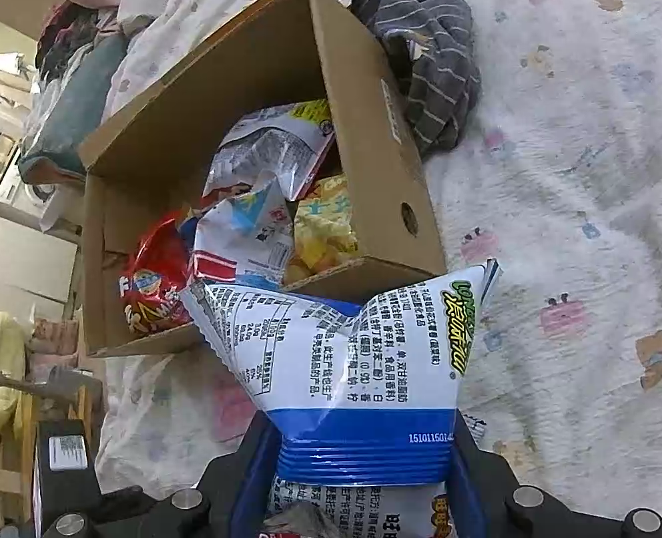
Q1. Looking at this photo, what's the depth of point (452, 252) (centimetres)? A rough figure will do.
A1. 23 cm

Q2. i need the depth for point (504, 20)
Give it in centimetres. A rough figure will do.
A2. 25 cm

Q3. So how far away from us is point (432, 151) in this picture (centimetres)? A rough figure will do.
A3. 27 cm

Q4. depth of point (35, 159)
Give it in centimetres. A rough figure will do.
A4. 52 cm

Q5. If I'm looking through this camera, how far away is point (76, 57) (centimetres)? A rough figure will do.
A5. 74 cm

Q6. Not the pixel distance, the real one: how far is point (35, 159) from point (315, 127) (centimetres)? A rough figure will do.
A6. 54 cm

